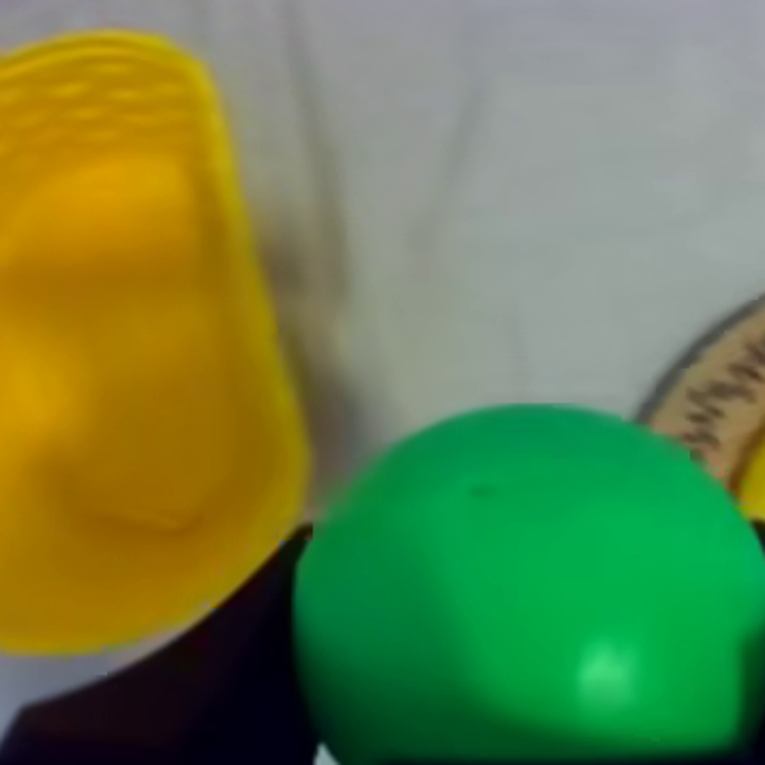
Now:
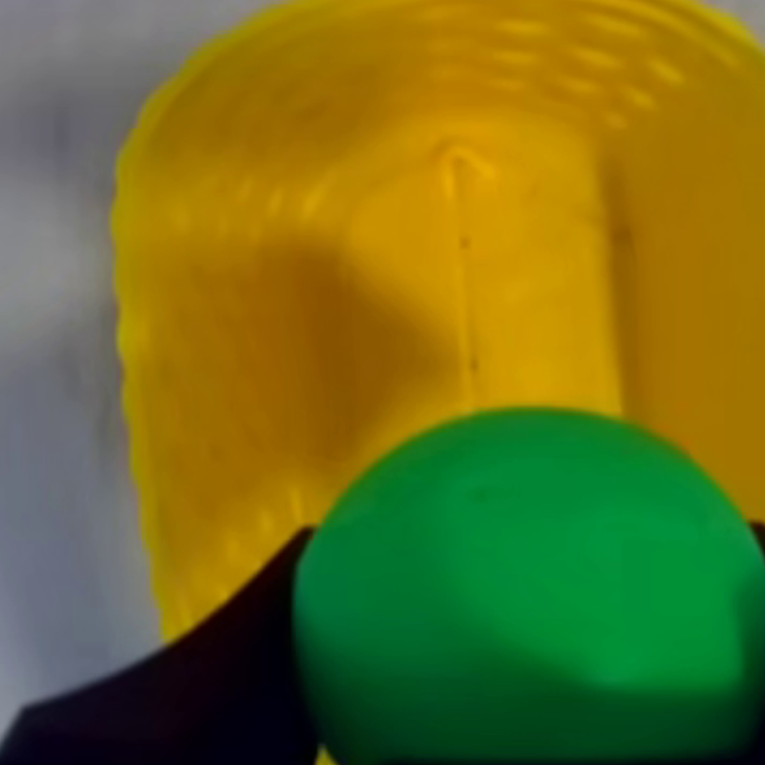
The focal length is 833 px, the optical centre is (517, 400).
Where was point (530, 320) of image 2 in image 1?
[151, 307]
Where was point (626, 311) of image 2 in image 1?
[218, 284]
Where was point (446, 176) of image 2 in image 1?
[83, 213]
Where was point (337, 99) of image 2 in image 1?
out of view
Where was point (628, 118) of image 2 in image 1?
[188, 136]
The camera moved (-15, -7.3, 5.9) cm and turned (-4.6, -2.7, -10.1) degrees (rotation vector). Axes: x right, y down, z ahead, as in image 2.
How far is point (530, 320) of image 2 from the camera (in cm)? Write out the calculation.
Same point in image 1: (151, 307)
Lens distortion: too large to triangulate
Depth: about 31.2 cm
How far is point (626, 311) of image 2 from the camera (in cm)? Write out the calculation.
Same point in image 1: (218, 284)
Lens distortion: too large to triangulate
Depth: about 30.9 cm
